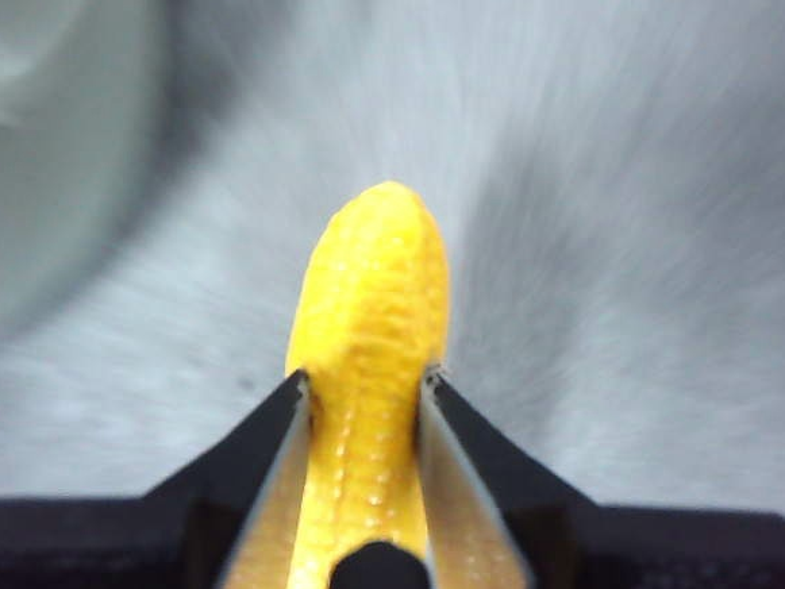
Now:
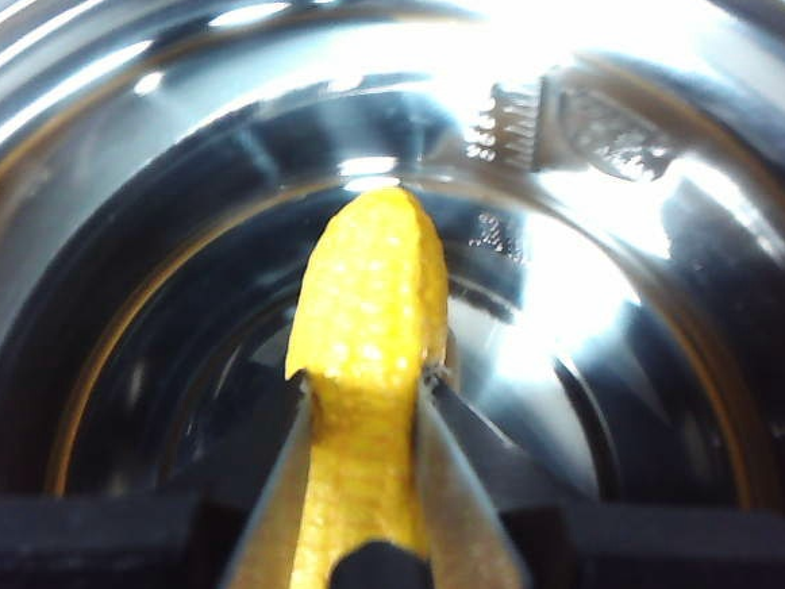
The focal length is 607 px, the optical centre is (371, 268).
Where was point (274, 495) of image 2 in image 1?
on the gripper
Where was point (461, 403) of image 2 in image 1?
on the gripper
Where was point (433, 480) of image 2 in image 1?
on the gripper
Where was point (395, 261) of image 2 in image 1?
moved
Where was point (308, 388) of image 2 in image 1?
on the gripper
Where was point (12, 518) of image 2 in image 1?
on the gripper
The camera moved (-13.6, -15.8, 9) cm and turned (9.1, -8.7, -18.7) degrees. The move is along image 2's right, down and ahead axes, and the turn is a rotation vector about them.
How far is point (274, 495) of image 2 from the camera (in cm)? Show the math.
Match in image 1: it moves with the camera, so can't triangulate
Estimated depth ≈ 8.8 cm
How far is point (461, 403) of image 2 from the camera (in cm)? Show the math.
Match in image 1: it moves with the camera, so can't triangulate
Estimated depth ≈ 11.4 cm
